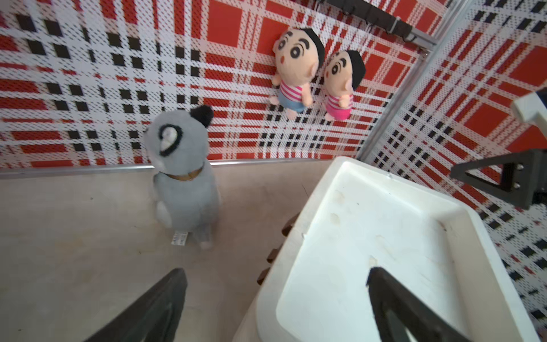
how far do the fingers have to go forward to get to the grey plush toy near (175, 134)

0.228 meters

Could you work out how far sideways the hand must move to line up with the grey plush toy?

0.157 meters left

